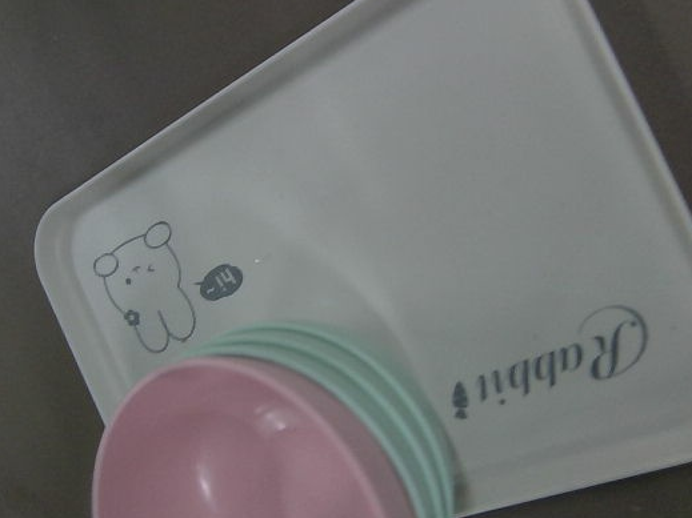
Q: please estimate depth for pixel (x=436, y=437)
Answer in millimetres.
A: 261 millimetres
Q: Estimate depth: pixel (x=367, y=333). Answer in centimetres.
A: 28.6 centimetres
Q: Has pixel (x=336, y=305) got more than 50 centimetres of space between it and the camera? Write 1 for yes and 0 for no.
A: 0
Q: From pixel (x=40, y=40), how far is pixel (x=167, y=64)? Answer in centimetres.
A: 8.7 centimetres
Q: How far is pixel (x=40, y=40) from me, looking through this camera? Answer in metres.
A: 0.330 metres
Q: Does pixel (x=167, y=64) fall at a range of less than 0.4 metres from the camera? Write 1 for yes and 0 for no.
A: 1
